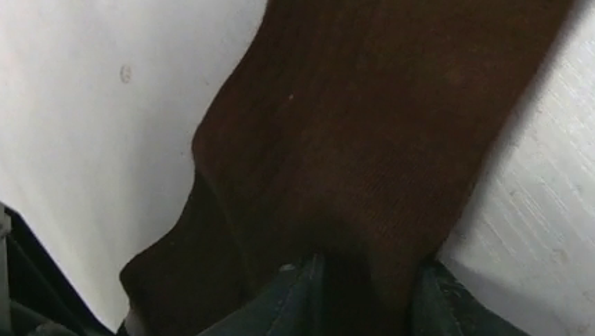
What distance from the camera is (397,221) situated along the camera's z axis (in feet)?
0.483

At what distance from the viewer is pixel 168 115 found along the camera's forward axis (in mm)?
213

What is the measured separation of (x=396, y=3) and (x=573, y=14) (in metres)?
0.043

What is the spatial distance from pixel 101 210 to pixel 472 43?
167 mm

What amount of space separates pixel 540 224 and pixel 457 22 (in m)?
0.050

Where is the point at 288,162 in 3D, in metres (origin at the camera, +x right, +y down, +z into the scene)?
(-0.002, -0.001, 0.171)

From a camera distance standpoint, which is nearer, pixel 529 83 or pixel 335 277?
pixel 529 83

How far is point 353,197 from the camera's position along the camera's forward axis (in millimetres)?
155

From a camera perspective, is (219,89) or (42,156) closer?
(219,89)

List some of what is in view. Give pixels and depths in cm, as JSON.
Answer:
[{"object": "brown fabric", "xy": [404, 72], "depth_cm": 14.6}]

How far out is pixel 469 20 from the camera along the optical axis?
133 mm

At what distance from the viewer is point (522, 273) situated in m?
0.131

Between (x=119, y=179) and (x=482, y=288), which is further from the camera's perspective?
(x=119, y=179)

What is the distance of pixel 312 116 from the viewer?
16.5cm

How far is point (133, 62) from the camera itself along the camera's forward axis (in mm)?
223

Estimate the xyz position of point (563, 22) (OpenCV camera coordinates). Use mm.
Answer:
(56, -31, 121)

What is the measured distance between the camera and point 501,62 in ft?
0.423

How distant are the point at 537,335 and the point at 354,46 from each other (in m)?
0.084
